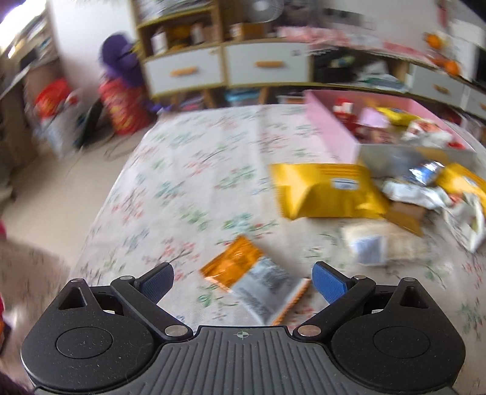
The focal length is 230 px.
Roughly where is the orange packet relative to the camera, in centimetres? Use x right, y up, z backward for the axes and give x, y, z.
(-0.1, -4.6, -16.7)
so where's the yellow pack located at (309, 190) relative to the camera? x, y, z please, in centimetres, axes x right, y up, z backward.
(5.5, 1.7, -18.4)
